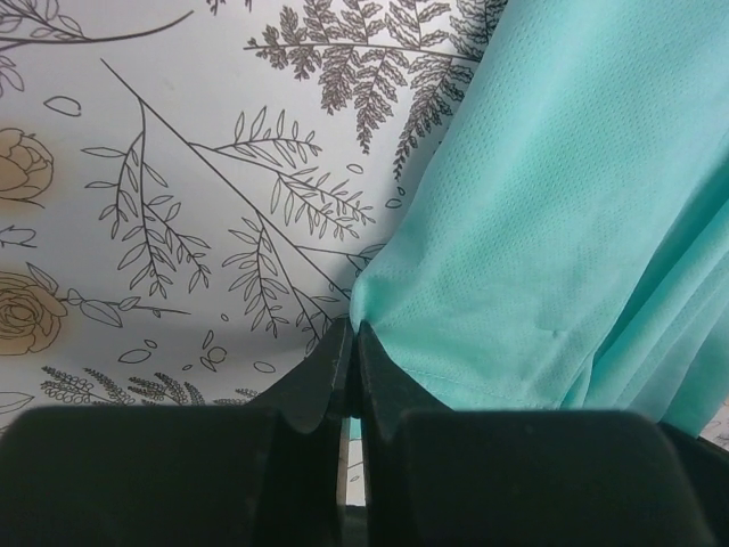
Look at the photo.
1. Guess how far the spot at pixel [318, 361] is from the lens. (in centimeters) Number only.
10.4
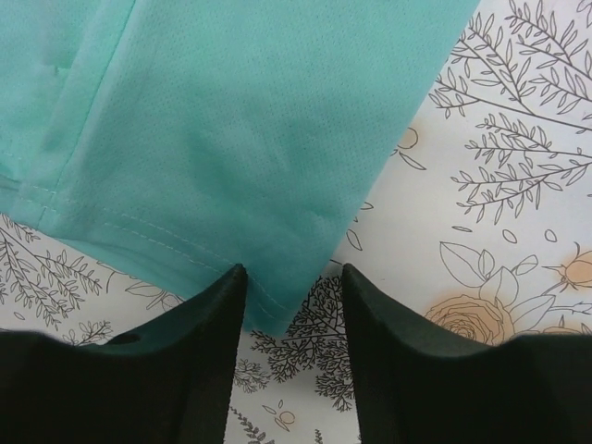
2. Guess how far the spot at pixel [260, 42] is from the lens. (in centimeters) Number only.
12.7
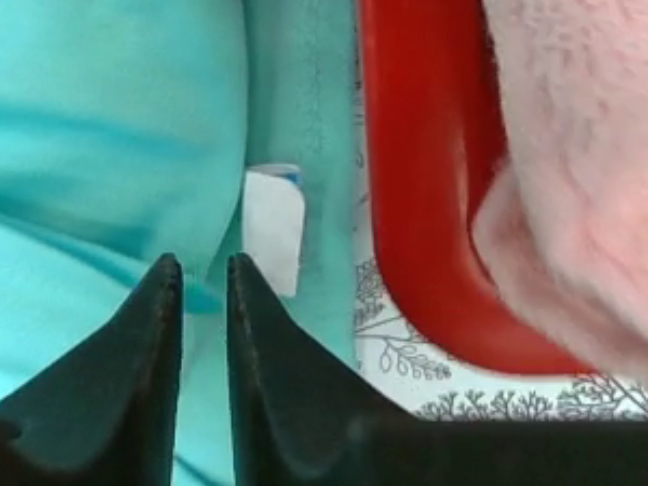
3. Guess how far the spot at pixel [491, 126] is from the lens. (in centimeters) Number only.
10.3
